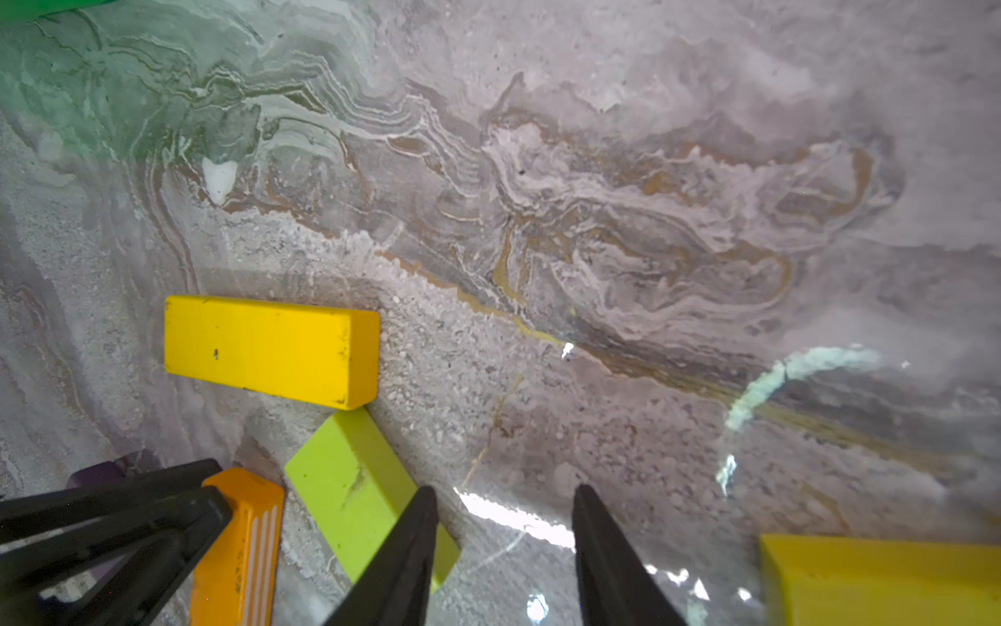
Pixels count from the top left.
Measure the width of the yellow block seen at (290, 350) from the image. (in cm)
3.0
